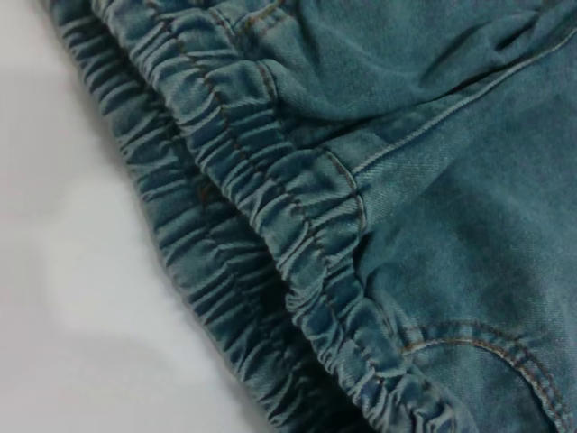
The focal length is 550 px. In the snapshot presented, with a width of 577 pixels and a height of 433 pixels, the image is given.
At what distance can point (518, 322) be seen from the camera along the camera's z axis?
25.0 cm

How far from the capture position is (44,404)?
171mm

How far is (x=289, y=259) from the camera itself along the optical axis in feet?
0.65

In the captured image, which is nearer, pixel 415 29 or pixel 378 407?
pixel 378 407

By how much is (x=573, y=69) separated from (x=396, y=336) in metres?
0.19

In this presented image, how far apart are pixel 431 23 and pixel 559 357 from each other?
17.3 centimetres

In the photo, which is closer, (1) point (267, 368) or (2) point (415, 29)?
(1) point (267, 368)

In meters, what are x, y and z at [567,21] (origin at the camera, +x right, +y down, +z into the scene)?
(0.161, -0.112, 0.313)

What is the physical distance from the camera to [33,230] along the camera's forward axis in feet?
0.59

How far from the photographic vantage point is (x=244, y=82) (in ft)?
0.68

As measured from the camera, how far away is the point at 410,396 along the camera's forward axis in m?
0.20

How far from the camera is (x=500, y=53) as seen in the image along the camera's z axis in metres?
0.28

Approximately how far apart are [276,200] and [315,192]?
1.7 cm

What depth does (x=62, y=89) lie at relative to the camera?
0.642ft

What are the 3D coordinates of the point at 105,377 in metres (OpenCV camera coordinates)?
(-0.058, 0.052, 0.181)

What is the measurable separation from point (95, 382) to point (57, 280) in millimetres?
35
